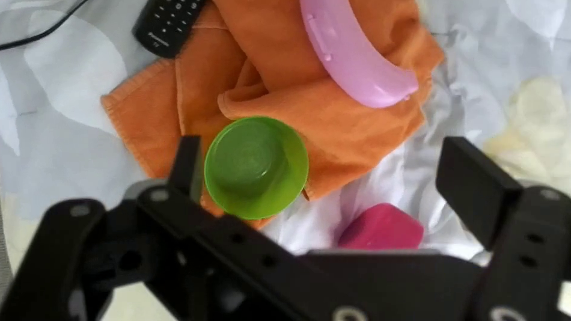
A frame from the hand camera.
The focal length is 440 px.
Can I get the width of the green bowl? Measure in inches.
My estimate is 4.9 inches.
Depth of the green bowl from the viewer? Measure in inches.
The camera is 21.3 inches from the green bowl.
